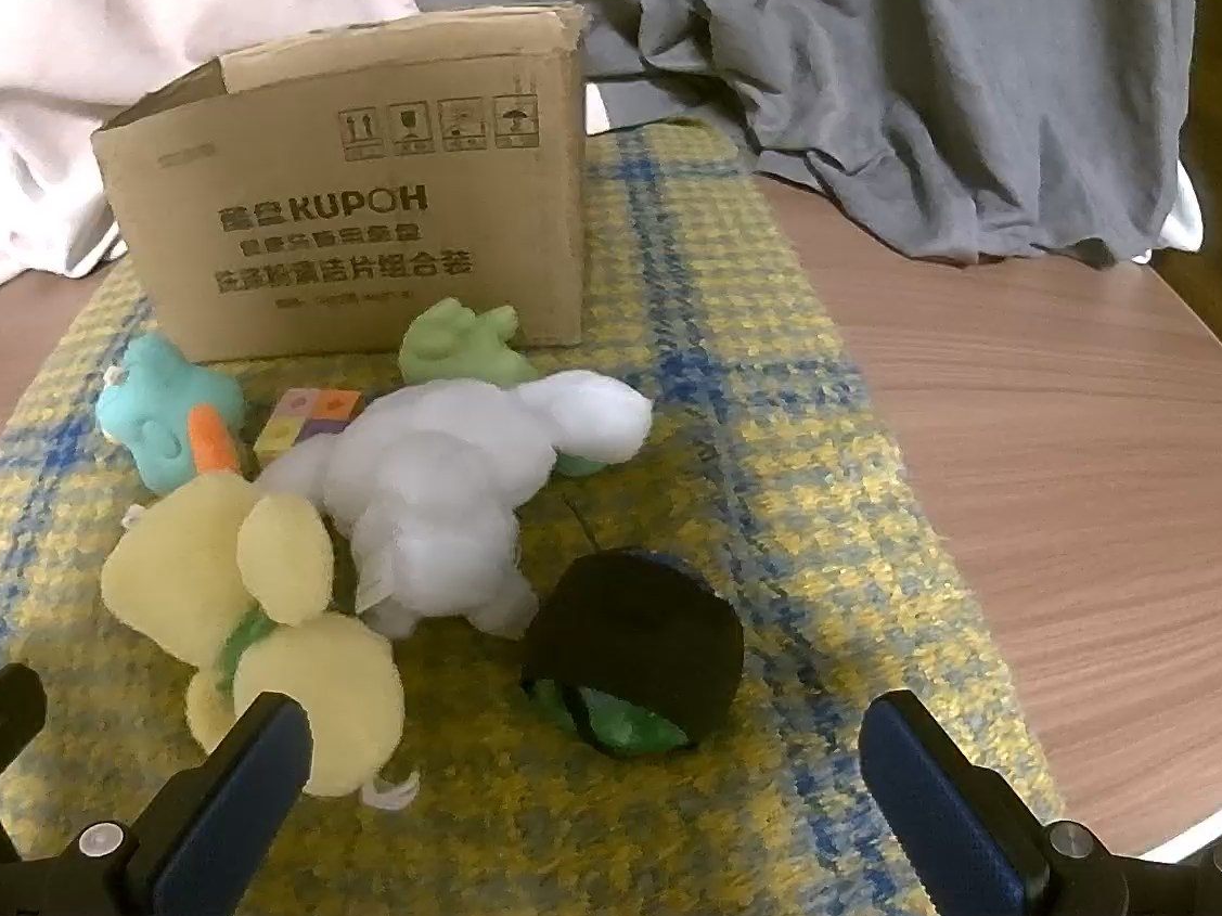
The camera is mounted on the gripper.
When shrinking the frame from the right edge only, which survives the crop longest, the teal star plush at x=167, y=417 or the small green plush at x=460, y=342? the teal star plush
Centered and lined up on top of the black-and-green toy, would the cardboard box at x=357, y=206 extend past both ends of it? yes
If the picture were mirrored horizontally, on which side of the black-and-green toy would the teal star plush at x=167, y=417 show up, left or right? right
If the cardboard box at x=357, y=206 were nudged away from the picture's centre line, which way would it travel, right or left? left
